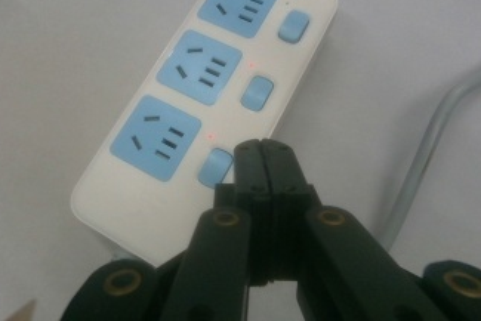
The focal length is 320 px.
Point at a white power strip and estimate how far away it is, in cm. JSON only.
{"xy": [209, 102], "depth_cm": 15.7}
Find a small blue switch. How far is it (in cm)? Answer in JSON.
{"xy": [218, 163], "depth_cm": 14.8}
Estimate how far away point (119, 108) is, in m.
0.191
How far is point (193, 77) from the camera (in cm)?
16.1
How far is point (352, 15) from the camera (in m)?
0.201
